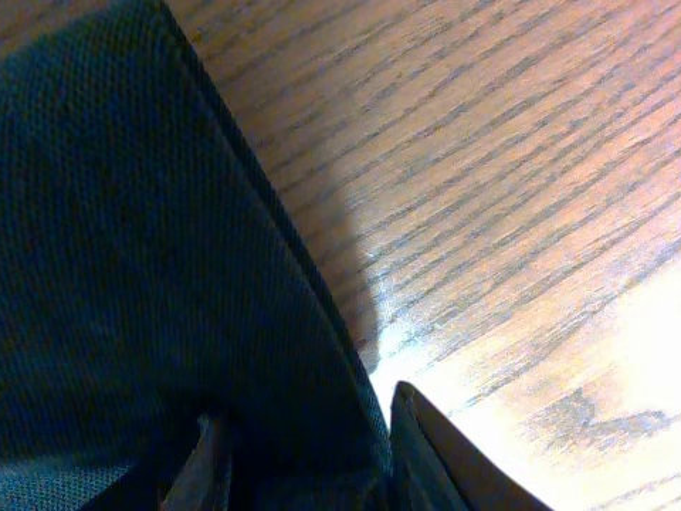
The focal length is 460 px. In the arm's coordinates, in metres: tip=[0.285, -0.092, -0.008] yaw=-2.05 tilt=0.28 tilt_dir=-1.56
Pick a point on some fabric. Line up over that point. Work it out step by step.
Fabric: at (94, 303)
Going straight down, the gripper lands at: (304, 420)
Offset right in the picture ≈ -0.038 m
Offset up in the picture ≈ 0.028 m
Picture right, in the arm's axes = (cos(yaw), sin(yaw)) = (cos(-2.05), sin(-2.05)) = (-0.461, -0.887)
Picture up, in the arm's axes = (-sin(yaw), cos(yaw)) = (0.887, -0.461)
Move = offset right × picture right + offset up × picture up = -0.038 × (-0.461, -0.887) + 0.028 × (0.887, -0.461) = (0.042, 0.021) m
New position = tip + move = (0.285, -0.092) + (0.042, 0.021) = (0.327, -0.071) m
Distance to move = √(0.042² + 0.021²) = 0.047 m
Already lined up (within 0.02 m)? 0.047 ≥ 0.02, so no
